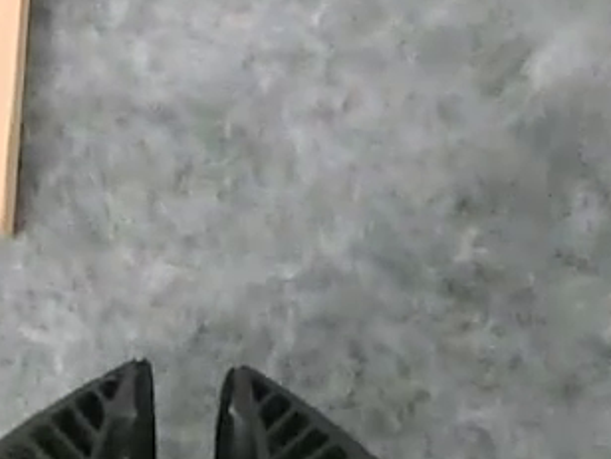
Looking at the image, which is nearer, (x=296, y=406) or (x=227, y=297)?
(x=296, y=406)

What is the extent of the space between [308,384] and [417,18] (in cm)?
7.3

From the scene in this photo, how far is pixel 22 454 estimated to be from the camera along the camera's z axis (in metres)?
0.10

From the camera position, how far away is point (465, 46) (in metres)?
0.18

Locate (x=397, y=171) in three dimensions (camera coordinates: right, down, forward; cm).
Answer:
(1.7, -1.1, 16.9)

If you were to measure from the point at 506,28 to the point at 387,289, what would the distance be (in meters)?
0.06

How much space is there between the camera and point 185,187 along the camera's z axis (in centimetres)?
16.1

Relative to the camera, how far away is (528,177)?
0.572ft

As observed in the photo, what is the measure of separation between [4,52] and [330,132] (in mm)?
61

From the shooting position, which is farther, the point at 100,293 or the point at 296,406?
the point at 100,293

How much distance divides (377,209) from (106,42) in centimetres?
5.9

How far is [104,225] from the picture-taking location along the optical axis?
0.16 m

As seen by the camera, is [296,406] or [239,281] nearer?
[296,406]

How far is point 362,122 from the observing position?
0.17 meters

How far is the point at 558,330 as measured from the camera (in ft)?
0.55

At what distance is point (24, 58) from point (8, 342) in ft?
0.17

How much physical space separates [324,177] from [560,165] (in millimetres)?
45

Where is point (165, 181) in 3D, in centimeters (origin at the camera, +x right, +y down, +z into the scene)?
(-2.5, -0.9, 16.0)

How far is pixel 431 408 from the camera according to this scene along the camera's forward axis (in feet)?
0.53

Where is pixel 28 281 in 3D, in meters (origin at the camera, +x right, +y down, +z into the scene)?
(-0.048, 0.009, 0.151)

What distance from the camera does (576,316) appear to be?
17.0cm
